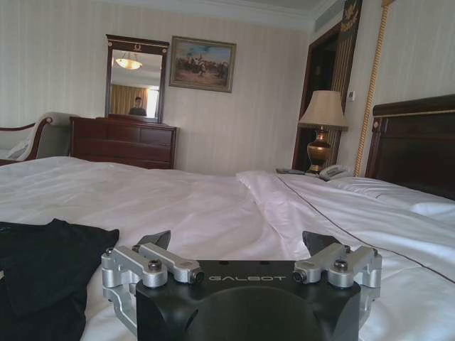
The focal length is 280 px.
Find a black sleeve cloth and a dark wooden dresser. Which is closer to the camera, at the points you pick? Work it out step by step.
Black sleeve cloth: pixel (50, 261), depth ≈ 50.5 cm
Dark wooden dresser: pixel (133, 142), depth ≈ 314.7 cm
Depths: 50.5 < 314.7
Closer: black sleeve cloth
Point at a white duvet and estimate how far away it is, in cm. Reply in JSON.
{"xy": [252, 216], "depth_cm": 92.9}
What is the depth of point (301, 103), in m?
3.70
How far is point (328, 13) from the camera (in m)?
3.12
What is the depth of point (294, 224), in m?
0.82
